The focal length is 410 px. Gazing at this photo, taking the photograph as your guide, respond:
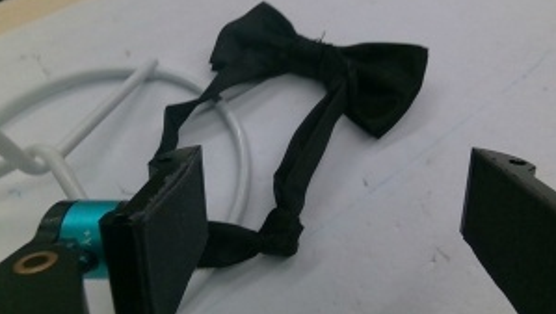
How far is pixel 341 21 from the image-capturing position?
0.219 m

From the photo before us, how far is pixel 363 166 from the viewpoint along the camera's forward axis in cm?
16.7

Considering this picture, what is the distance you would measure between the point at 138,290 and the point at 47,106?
0.163m

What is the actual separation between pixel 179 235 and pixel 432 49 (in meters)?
0.168

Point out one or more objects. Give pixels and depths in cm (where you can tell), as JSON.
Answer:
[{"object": "black bow tie", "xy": [348, 71]}, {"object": "knot", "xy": [278, 231], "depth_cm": 14.1}]

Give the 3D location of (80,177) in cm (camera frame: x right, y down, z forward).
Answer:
(-8.5, 0.9, 17.7)

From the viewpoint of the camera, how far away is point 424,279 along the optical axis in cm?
13.9

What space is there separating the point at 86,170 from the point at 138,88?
49 mm

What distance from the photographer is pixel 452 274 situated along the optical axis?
14.0 centimetres

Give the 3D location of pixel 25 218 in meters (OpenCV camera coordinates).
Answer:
(-0.103, 0.025, 0.168)

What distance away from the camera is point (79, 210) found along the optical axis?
0.083 meters

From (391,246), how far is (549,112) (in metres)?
0.098

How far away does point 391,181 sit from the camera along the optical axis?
0.162m

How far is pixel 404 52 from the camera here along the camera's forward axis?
17.9cm

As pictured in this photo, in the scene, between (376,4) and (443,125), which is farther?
(376,4)

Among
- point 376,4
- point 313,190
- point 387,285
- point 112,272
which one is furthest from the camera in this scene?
point 376,4

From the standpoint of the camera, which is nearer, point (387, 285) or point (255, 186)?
point (387, 285)

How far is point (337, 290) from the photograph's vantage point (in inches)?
5.52
